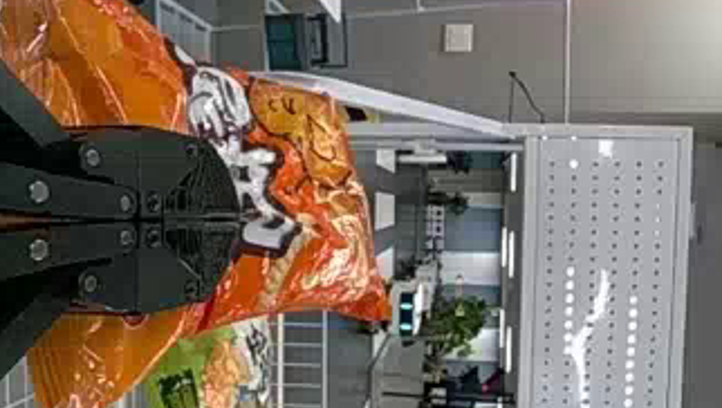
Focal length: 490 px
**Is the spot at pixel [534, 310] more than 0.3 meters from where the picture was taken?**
Yes

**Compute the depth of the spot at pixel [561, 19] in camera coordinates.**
About 2.08 meters

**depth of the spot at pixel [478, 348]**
About 9.00 meters

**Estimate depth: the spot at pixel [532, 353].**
About 0.57 meters

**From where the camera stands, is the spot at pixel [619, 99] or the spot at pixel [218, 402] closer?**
The spot at pixel [218, 402]

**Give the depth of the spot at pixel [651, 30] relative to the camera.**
About 2.00 meters

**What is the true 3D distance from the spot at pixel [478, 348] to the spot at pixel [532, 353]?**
About 9.05 meters

